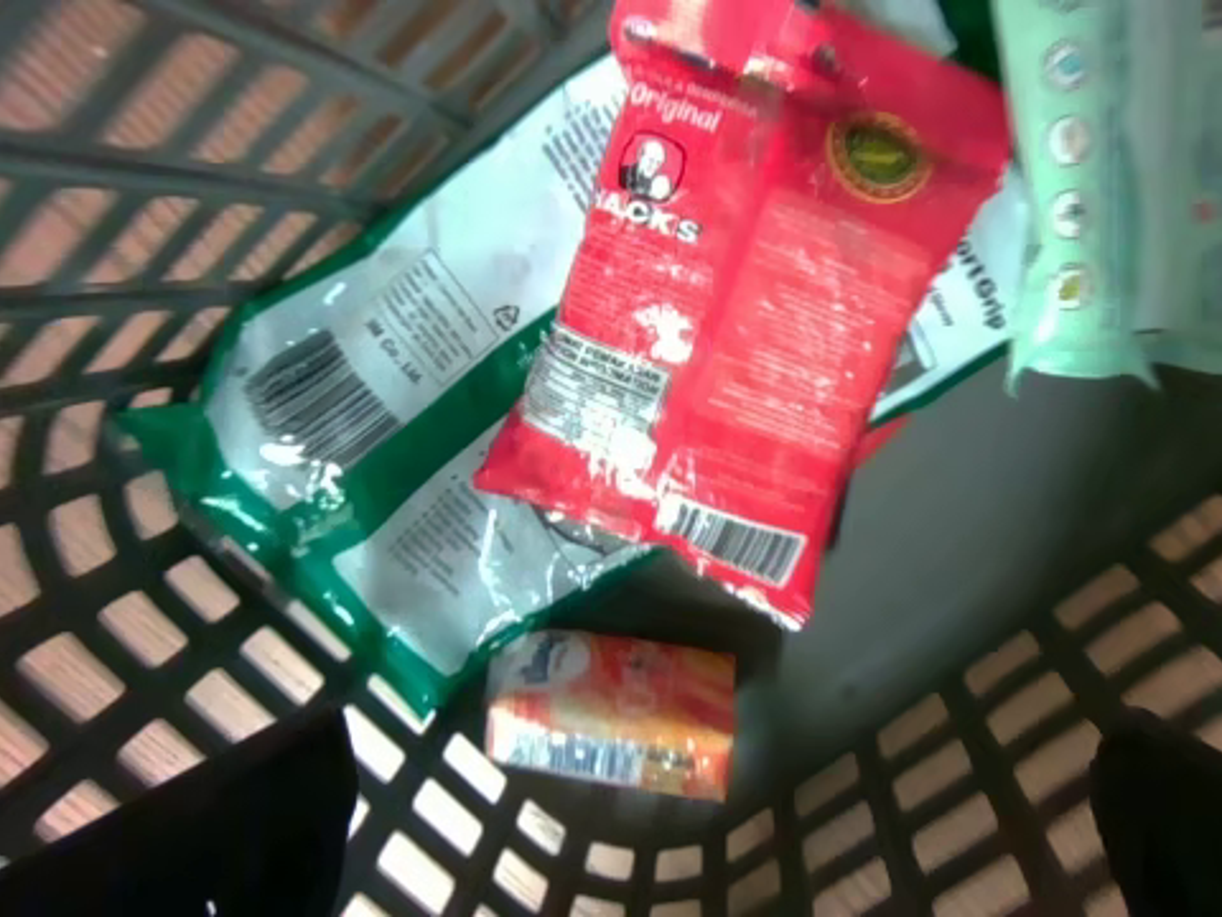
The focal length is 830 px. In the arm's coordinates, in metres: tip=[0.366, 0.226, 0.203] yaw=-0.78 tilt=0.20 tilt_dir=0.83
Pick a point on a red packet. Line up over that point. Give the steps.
Red packet: at (614, 704)
Going straight down, the gripper lands at: (721, 453)
Gap right in the picture: about -0.032 m
Gap up in the picture: about -0.078 m
Picture right, in the arm's axes = (cos(yaw), sin(yaw)) = (cos(-0.78), sin(-0.78)) = (0.711, -0.703)
Picture up, in the arm's axes = (-sin(yaw), cos(yaw)) = (0.703, 0.711)
Move = gap right * picture right + gap up * picture up = -0.032 * (0.711, -0.703) + (-0.078) * (0.703, 0.711) = (-0.078, -0.033) m
New position = tip + move = (0.366, 0.226) + (-0.078, -0.033) = (0.288, 0.193) m
Distance to move = sqrt((-0.078)^2 + (-0.033)^2) = 0.085 m
Lined up already (within 0.02 m)? 0.085 >= 0.02, so no
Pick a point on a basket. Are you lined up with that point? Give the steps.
Basket: at (156, 143)
Going straight down, the gripper lands at: (721, 453)
Gap right in the picture: about -0.107 m
Gap up in the picture: about 0.076 m
Picture right, in the arm's axes = (cos(yaw), sin(yaw)) = (cos(-0.78), sin(-0.78)) = (0.711, -0.703)
Picture up, in the arm's axes = (-sin(yaw), cos(yaw)) = (0.703, 0.711)
Move = gap right * picture right + gap up * picture up = -0.107 * (0.711, -0.703) + 0.076 * (0.703, 0.711) = (-0.023, 0.129) m
New position = tip + move = (0.366, 0.226) + (-0.023, 0.129) = (0.343, 0.355) m
Distance to move = sqrt((-0.023)^2 + 0.129^2) = 0.131 m
Lined up (within 0.02 m)? 0.131 >= 0.02, so no
